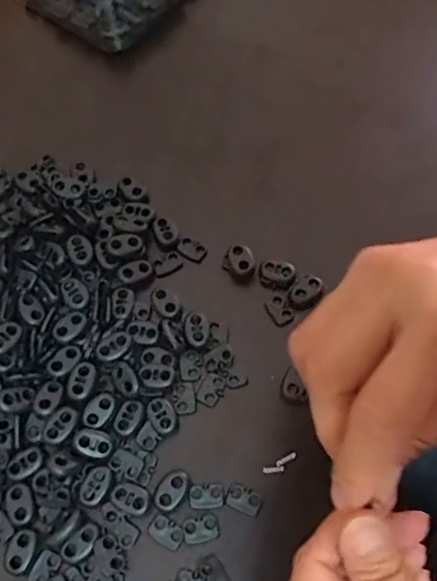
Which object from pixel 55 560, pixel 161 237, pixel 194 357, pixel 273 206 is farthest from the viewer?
pixel 273 206

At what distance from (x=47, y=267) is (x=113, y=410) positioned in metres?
0.10

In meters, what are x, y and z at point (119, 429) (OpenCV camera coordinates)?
(-0.054, 0.076, 0.300)

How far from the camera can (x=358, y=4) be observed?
437mm

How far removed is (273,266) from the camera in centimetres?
33.6

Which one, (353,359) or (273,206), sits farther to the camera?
(273,206)

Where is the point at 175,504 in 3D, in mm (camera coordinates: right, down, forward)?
(-22, 111, 284)

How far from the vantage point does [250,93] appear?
41.4 cm

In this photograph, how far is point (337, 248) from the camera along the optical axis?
41.3 centimetres

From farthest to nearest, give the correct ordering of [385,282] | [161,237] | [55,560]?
[161,237] > [55,560] > [385,282]

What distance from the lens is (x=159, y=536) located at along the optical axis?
0.915 ft

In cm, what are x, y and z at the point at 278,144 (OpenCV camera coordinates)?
(4.3, -10.5, 40.3)

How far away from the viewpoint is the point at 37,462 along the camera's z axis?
0.29 m

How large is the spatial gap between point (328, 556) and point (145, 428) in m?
0.12

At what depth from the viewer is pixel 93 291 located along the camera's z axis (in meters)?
0.33

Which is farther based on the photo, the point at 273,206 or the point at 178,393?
the point at 273,206

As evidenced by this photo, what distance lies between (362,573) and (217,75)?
34.4 cm

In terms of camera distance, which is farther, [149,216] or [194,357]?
[149,216]

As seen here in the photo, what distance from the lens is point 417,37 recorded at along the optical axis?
0.41 meters

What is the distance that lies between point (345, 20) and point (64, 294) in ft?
1.01

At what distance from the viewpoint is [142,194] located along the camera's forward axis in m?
0.36

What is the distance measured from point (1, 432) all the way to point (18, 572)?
7.1cm

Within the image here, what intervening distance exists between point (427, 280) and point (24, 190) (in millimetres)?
275
